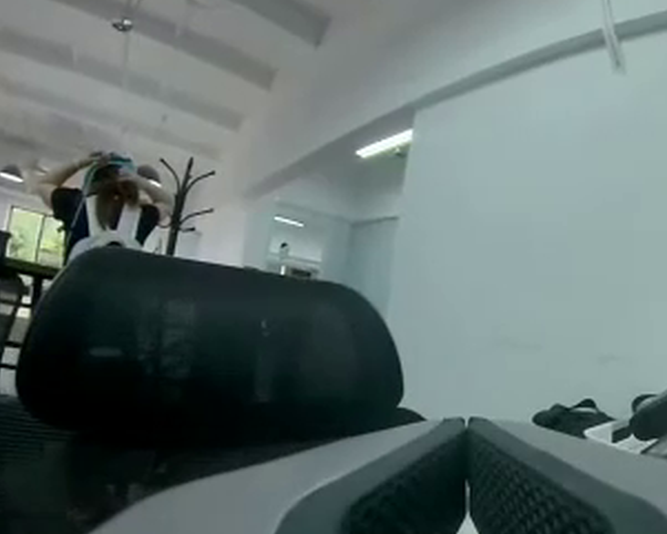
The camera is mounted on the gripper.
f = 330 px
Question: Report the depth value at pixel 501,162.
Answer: roughly 109.9 centimeters

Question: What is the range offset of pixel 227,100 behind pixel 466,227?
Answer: roughly 416.9 centimeters

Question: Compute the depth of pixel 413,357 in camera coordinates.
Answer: roughly 137.0 centimeters

